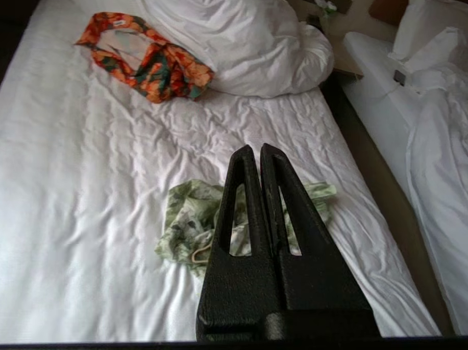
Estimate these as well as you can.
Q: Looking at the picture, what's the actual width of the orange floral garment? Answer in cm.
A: roughly 19.4 centimetres
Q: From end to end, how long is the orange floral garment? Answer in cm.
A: Approximately 44.3 centimetres.
